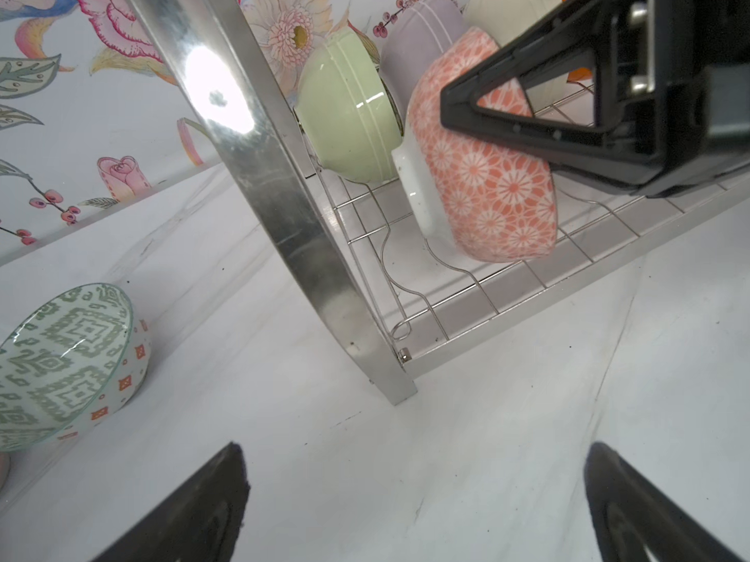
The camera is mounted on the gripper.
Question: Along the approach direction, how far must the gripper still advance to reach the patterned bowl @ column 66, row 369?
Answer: Approximately 17.1 cm

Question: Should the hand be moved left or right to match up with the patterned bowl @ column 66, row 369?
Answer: Left

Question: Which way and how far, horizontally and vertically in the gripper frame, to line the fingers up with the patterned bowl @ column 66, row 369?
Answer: Left: 29.7 cm / down: 11.9 cm

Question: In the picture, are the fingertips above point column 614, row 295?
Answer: No

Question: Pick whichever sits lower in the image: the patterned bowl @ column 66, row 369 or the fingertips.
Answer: The fingertips

